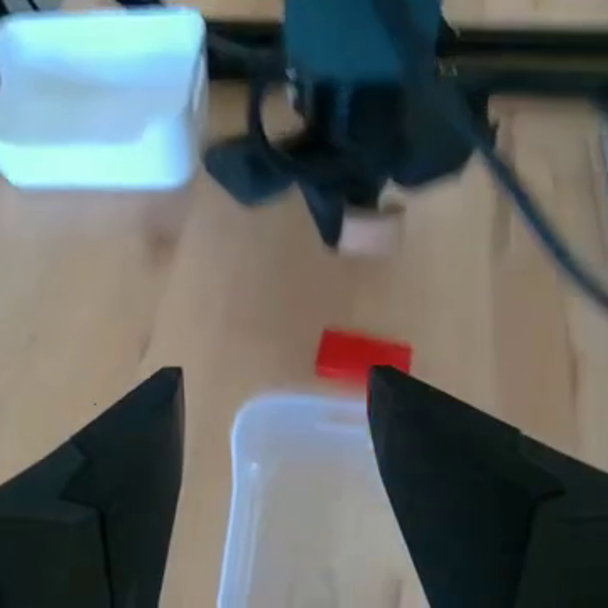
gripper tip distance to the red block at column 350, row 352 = 269 millimeters
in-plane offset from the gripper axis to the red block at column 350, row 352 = right 70 millimeters and down 107 millimeters
